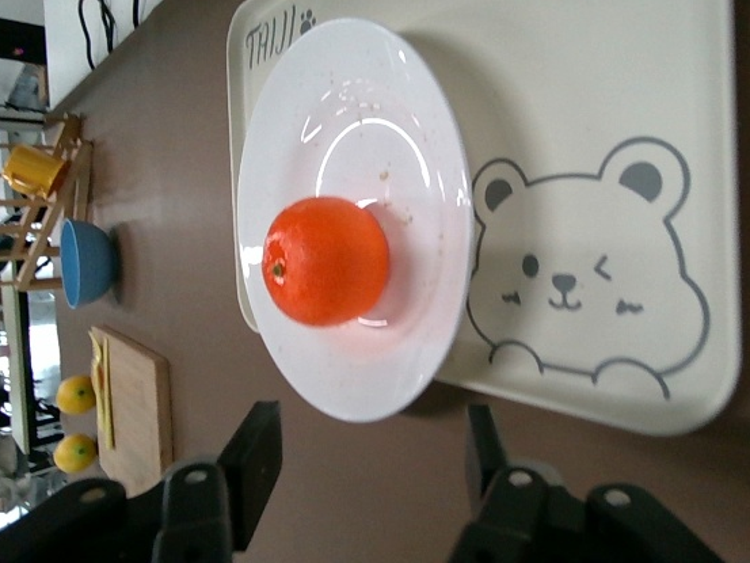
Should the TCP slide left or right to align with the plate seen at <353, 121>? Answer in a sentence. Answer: Relative to the end effector, the plate seen at <353, 121> falls on the left.
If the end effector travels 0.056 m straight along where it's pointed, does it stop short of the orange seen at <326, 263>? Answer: yes
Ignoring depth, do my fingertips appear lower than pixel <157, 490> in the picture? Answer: No.
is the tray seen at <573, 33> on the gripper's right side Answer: yes
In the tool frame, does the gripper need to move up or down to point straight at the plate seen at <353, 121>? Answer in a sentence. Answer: In gripper coordinates, the vertical direction toward the plate seen at <353, 121> is up.
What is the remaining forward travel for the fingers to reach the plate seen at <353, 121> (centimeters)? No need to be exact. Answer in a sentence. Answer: The forward offset of the plate seen at <353, 121> from the gripper's fingertips along the approach axis is 18 cm.
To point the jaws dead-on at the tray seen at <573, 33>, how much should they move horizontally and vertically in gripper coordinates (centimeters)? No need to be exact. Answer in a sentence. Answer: To line the gripper up with the tray seen at <573, 33> in its own frame, it should move 8 cm right and 14 cm up.
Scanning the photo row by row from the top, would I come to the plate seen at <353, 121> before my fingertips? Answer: Yes.
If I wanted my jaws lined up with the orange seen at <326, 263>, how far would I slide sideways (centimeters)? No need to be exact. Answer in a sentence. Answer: The lateral shift required before the jaws line up with the orange seen at <326, 263> is 3 cm left.
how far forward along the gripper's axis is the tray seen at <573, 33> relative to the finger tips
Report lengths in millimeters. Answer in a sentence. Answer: Along the gripper's pointing direction, the tray seen at <573, 33> lies ahead of the fingertips by 75 mm.
